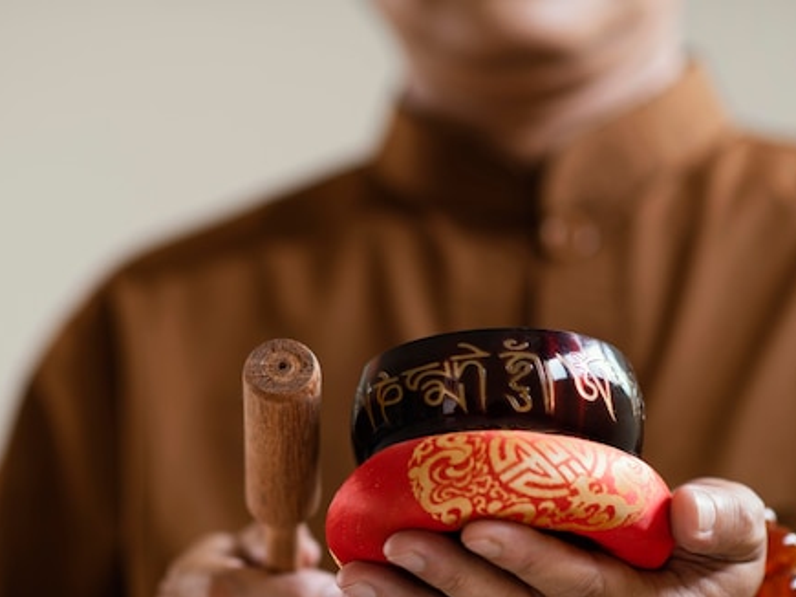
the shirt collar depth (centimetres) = 93
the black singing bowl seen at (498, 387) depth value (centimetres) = 58
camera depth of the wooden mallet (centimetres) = 62
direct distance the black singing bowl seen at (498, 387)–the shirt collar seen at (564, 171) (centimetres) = 37
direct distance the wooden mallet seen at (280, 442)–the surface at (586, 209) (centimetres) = 36
